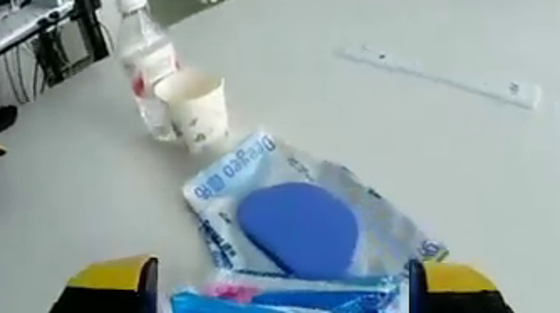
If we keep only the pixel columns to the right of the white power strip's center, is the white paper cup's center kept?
no
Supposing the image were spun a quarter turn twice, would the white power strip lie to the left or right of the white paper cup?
left
